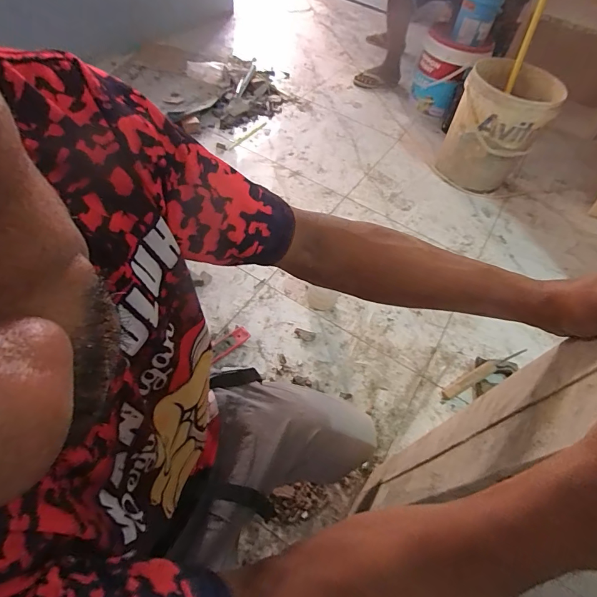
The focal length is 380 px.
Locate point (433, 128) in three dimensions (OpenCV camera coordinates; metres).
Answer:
(0.596, -0.751, 1.704)

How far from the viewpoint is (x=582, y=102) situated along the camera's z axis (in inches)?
71.02

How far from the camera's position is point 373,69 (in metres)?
1.887

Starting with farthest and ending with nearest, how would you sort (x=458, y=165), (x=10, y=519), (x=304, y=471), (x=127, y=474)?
1. (x=458, y=165)
2. (x=304, y=471)
3. (x=127, y=474)
4. (x=10, y=519)

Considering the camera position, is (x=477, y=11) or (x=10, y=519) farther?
(x=477, y=11)

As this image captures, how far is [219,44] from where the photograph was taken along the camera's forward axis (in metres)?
2.007

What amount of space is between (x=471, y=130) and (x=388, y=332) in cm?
79.1

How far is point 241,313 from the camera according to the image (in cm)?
104.1

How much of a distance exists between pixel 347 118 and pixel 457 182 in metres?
0.561

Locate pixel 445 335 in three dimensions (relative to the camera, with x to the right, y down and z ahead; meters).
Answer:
(0.411, 0.102, 1.075)

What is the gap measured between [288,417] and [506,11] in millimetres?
2428

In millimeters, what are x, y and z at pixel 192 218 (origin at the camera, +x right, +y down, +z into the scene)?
(-88, -66, 320)

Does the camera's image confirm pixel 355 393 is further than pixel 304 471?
Yes

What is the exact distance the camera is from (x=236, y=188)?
13.31 inches

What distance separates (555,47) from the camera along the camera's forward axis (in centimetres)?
166.8

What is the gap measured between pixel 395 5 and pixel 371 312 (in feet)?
4.783

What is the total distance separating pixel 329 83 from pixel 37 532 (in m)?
1.998

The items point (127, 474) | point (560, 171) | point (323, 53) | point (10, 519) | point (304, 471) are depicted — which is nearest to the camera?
point (10, 519)

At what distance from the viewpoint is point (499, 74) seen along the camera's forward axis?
52.68 inches

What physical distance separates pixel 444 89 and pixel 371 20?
105.5cm

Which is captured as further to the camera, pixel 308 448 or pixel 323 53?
pixel 323 53

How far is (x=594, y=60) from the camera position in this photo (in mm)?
1632

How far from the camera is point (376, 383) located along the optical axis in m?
0.964
